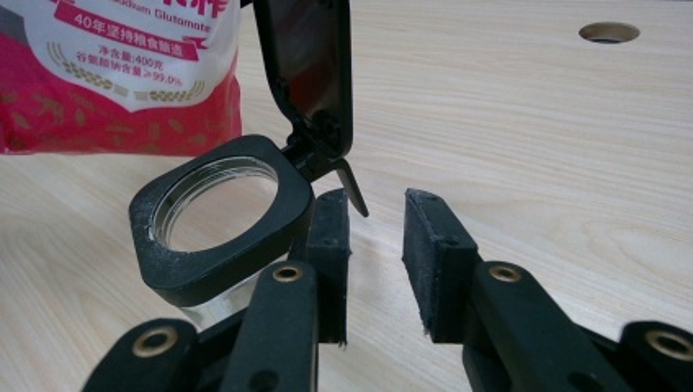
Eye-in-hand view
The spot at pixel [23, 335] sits 22.4cm from the camera.
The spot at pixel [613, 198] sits 21.5cm from the camera.
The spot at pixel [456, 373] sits 16.4cm from the camera.
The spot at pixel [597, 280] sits 18.2cm from the camera.
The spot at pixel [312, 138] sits 15.9cm from the camera.
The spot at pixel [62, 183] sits 33.7cm from the camera.
